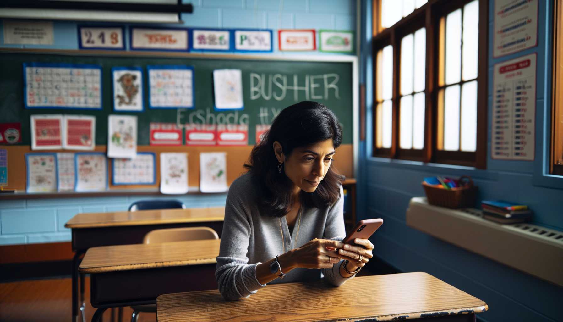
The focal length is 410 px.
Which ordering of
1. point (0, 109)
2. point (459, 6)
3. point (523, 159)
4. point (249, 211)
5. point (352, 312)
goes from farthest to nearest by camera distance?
point (0, 109) → point (459, 6) → point (523, 159) → point (249, 211) → point (352, 312)

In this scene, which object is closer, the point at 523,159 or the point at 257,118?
the point at 523,159

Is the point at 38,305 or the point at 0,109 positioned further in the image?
the point at 0,109

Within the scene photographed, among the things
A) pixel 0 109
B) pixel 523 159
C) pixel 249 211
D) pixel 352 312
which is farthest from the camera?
pixel 0 109

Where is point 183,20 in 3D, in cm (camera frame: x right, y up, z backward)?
(-88, 126, -368)

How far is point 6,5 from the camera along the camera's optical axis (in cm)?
339

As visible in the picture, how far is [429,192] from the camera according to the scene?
2564 millimetres

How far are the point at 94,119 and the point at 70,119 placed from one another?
0.19 m

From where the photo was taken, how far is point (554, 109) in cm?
185

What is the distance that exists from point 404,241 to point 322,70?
1753mm

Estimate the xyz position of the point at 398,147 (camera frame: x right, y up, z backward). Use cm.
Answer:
(98, 12, -346)

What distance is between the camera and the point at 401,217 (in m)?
3.28

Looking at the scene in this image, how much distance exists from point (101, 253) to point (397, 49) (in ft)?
9.02

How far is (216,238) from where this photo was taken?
2.13 metres

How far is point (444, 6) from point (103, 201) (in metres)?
3.14

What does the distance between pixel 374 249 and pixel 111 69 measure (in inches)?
112

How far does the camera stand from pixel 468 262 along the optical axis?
7.96ft

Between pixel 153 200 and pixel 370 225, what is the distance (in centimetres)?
231

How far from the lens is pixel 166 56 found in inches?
145

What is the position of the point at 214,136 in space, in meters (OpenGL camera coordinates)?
(-0.62, 0.22, -3.79)

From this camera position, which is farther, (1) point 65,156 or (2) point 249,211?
(1) point 65,156

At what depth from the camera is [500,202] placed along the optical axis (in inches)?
82.0

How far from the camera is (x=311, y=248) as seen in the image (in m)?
1.14
